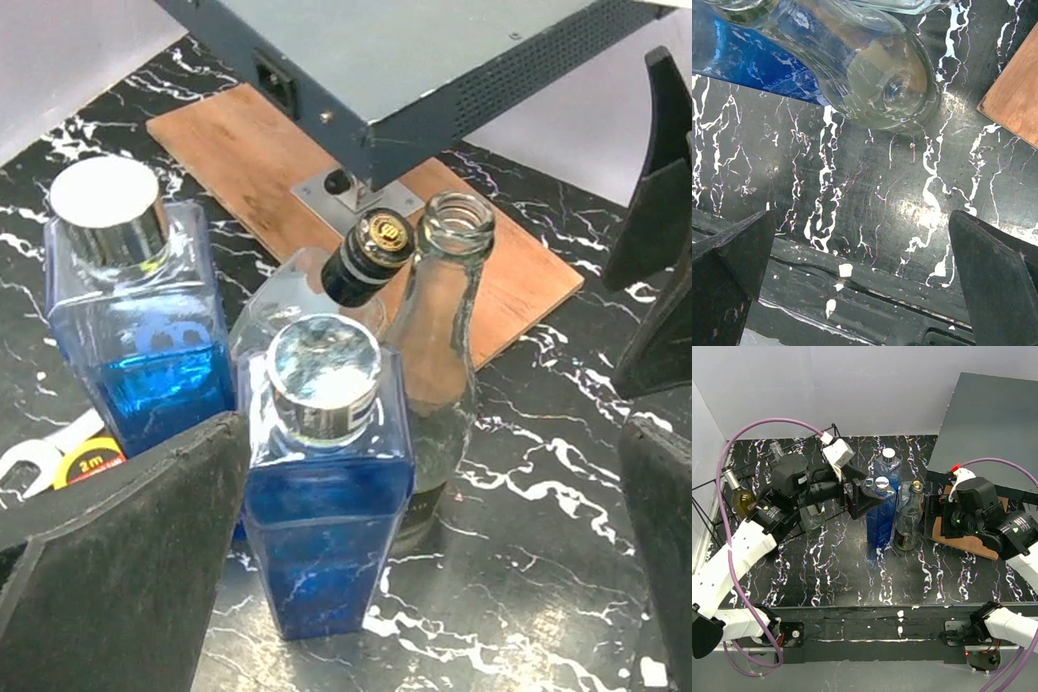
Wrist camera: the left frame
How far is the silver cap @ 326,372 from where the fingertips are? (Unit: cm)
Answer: The silver cap @ 326,372 sits 5 centimeters from the gripper's fingertips.
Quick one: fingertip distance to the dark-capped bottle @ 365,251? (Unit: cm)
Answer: The distance separating the dark-capped bottle @ 365,251 from the fingertips is 14 centimeters.
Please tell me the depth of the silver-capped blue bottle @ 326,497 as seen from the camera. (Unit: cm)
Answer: The estimated depth of the silver-capped blue bottle @ 326,497 from the camera is 21 centimeters.
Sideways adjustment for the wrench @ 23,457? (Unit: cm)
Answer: Relative to the jaws, the side-to-side position of the wrench @ 23,457 is 30 centimeters left.
